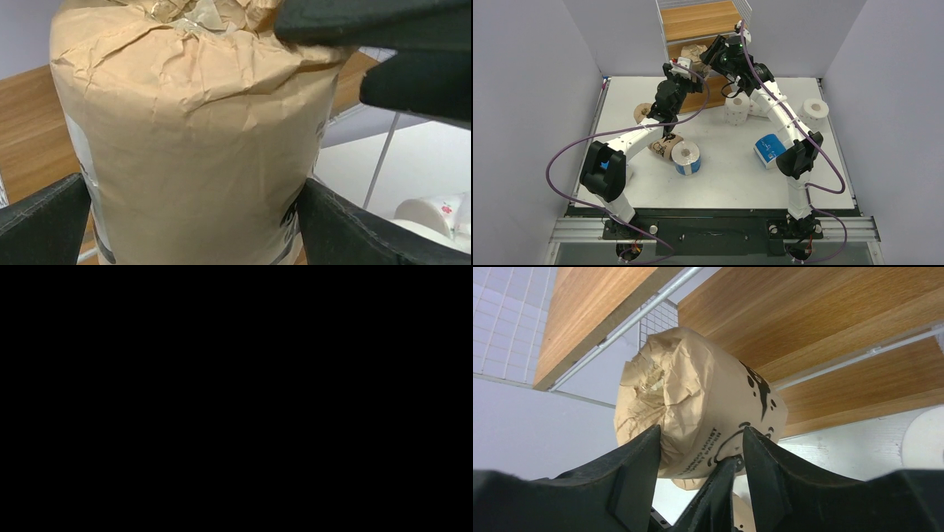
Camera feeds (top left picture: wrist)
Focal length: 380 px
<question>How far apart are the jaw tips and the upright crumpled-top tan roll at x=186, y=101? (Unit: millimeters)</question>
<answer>Roughly 60 mm</answer>
